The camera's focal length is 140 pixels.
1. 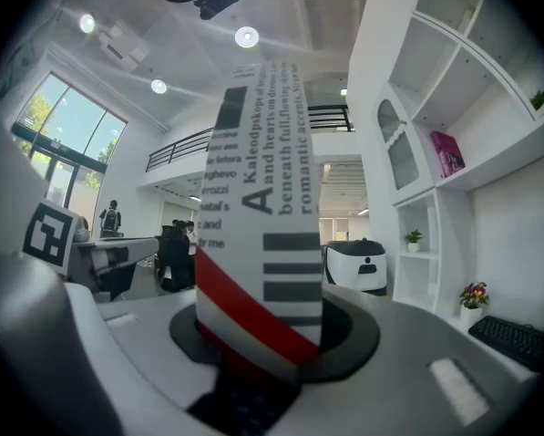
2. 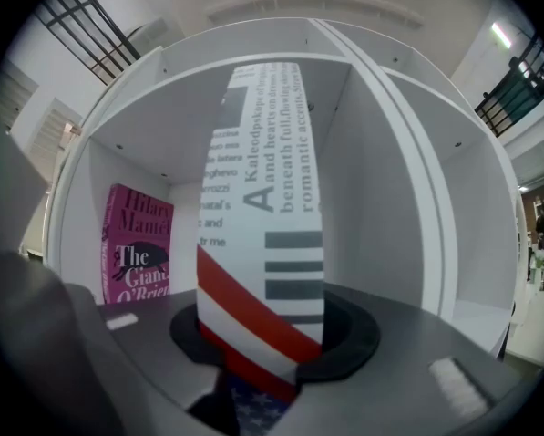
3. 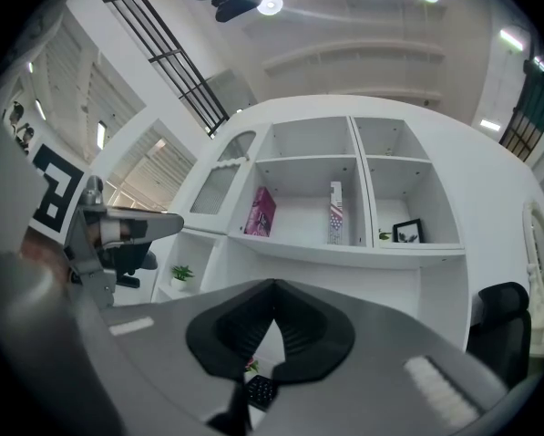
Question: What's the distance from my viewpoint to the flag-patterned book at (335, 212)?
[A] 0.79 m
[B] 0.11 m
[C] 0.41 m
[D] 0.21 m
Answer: C

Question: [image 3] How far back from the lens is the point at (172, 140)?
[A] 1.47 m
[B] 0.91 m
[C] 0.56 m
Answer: A

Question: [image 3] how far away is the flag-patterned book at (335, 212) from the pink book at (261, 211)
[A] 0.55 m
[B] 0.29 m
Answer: B

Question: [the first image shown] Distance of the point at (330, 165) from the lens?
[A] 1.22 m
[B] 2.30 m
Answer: B

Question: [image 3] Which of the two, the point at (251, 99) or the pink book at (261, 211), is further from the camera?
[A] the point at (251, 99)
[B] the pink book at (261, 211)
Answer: A

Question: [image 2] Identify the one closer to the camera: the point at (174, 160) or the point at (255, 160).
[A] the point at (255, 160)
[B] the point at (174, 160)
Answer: A

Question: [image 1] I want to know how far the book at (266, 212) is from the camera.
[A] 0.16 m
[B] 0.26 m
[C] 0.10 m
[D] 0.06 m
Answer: D

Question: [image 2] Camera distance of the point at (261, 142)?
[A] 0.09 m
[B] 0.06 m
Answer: B

